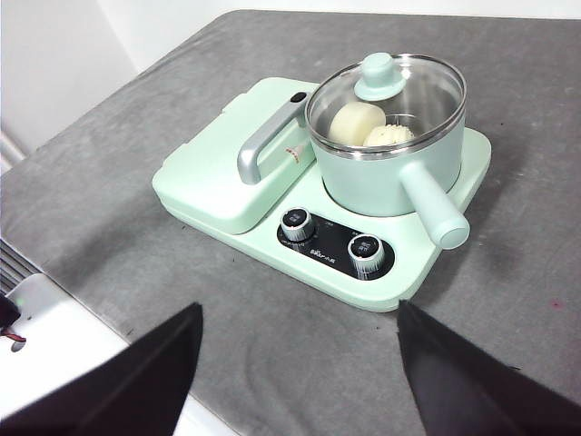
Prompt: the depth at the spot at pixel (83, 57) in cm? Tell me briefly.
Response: Close to 145.6 centimeters.

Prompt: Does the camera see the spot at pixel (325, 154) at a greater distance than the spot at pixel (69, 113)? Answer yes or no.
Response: No

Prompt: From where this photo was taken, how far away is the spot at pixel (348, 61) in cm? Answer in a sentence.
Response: That's 76.7 centimeters.

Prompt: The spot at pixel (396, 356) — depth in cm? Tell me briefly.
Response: Somewhere near 38.2 centimeters.

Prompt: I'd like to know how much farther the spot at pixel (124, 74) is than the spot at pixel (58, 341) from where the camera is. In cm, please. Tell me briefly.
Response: by 110.3 centimeters

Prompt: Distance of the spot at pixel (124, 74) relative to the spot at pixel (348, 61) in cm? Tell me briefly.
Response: Close to 115.4 centimeters.

